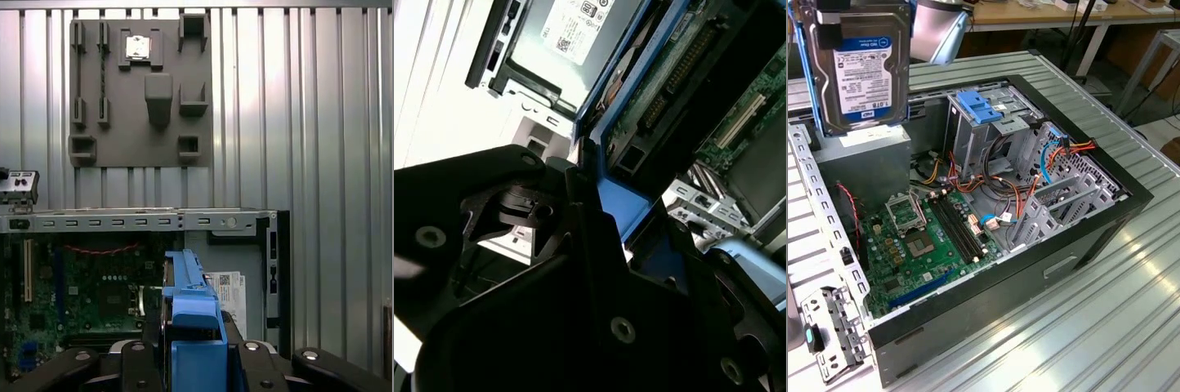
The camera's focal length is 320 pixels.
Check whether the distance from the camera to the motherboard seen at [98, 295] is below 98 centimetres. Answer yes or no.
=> Yes
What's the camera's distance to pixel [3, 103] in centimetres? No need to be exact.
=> About 46 centimetres
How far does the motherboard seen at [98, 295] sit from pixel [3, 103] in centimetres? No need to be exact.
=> About 32 centimetres
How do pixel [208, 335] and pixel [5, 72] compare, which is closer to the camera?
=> Pixel [208, 335]
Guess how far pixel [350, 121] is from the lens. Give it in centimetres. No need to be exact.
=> About 51 centimetres
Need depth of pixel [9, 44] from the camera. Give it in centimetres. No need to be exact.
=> About 46 centimetres
